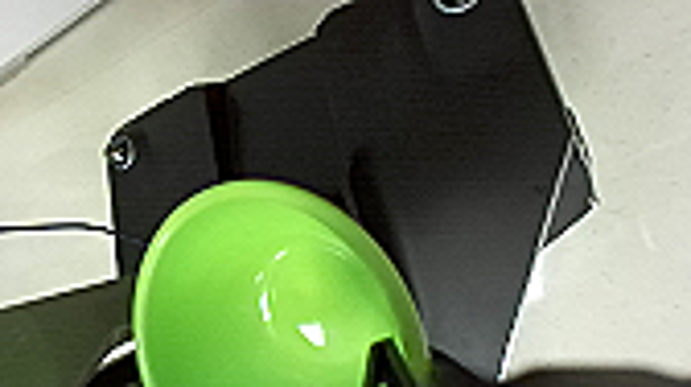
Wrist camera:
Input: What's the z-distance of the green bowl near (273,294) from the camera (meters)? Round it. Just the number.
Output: 0.18
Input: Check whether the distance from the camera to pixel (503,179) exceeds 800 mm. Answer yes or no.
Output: no
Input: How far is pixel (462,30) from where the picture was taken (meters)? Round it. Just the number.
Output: 0.41
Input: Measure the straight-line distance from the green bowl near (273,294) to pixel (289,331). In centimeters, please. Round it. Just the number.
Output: 2
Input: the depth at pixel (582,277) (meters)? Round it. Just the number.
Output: 0.61
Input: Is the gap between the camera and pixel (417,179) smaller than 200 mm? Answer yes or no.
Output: no
